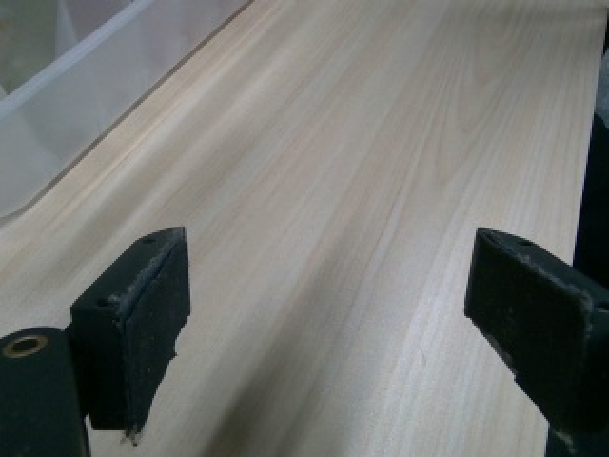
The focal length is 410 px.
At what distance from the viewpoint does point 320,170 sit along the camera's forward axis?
183 millimetres

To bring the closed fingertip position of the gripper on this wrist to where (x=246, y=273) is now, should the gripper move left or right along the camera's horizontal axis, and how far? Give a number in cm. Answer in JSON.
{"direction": "left", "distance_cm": 2.8}

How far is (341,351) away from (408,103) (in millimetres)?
133

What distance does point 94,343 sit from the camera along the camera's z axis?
64mm

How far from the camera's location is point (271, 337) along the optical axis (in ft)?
0.48

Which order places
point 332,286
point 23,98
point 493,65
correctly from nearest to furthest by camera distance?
point 23,98
point 332,286
point 493,65

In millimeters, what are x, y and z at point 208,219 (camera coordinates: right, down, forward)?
(-38, -3, 160)

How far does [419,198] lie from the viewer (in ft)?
0.62

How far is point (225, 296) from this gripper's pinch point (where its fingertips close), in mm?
52

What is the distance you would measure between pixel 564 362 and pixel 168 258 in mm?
74

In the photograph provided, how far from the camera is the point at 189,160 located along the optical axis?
17.0 centimetres

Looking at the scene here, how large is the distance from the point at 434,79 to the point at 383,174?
7.8 cm

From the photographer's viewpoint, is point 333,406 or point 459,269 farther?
point 459,269

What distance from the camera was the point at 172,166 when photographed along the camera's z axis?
0.17m

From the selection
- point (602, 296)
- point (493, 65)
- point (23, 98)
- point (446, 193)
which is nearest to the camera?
point (602, 296)

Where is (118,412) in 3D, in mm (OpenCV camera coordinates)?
(-30, 30, 66)

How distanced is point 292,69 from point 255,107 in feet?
0.11

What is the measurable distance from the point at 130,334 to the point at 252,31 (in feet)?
0.62

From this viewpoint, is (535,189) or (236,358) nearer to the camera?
(236,358)

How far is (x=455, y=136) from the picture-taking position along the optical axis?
0.21m

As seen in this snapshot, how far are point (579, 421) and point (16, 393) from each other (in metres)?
0.08

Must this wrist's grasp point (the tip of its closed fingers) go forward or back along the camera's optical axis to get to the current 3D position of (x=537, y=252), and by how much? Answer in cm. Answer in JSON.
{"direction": "back", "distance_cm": 3.1}

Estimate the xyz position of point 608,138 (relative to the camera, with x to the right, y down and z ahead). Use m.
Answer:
(0.236, -0.070, 0.326)

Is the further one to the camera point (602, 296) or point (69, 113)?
point (69, 113)

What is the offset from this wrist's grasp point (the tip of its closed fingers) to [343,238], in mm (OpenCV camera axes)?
(9, -3, 57)

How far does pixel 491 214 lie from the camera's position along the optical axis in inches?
7.67

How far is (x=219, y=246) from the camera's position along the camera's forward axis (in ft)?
0.51
